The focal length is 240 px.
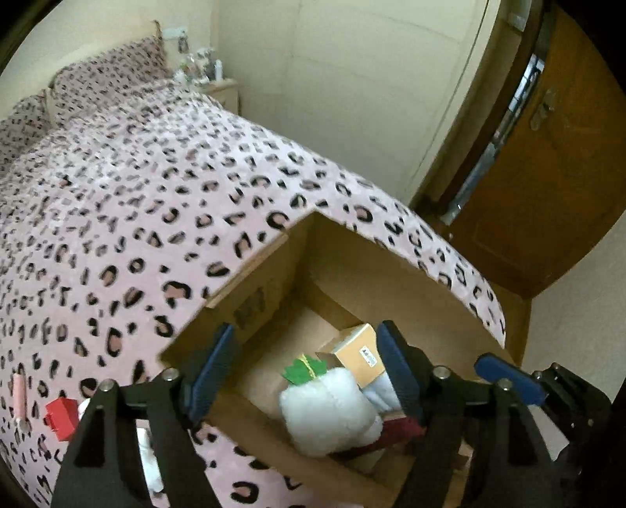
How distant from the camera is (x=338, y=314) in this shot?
261 millimetres

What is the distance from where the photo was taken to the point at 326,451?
0.138m

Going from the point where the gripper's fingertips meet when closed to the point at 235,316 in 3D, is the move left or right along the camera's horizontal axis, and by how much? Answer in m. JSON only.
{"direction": "left", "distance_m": 0.049}

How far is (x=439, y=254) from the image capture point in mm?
409

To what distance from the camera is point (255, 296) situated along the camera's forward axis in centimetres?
17.0

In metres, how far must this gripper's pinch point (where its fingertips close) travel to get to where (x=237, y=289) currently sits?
0.044

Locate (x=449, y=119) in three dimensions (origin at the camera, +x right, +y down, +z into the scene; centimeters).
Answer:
(50.4, -49.7, 62.5)

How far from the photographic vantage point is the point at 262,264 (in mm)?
145

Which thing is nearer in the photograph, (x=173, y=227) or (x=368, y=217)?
(x=173, y=227)

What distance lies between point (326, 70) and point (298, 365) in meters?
1.146

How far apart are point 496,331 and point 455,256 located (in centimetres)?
18.2

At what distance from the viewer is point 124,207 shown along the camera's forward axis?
350 millimetres

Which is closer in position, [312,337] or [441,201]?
[312,337]

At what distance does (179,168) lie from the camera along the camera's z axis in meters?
0.432

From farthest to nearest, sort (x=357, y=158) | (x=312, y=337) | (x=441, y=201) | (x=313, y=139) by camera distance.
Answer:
(x=441, y=201)
(x=313, y=139)
(x=357, y=158)
(x=312, y=337)

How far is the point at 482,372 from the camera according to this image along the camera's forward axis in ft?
0.361

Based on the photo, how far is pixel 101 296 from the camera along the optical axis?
0.252 metres

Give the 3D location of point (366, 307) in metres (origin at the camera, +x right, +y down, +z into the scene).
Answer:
(0.057, 0.044, 0.222)

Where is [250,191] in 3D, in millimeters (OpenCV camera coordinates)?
(-96, -120, 395)

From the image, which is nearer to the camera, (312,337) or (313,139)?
(312,337)

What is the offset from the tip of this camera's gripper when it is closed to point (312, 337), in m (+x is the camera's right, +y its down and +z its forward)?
(0.008, 0.058, 0.152)

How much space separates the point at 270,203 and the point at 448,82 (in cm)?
75.7

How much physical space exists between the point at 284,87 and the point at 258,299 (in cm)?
129.9

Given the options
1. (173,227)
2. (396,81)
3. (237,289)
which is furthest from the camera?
(396,81)

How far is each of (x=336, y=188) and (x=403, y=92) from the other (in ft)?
2.091

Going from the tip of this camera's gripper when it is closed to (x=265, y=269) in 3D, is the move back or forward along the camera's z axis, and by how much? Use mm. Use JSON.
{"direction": "forward", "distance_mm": 24}

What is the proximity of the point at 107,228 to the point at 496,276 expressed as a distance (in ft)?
5.320
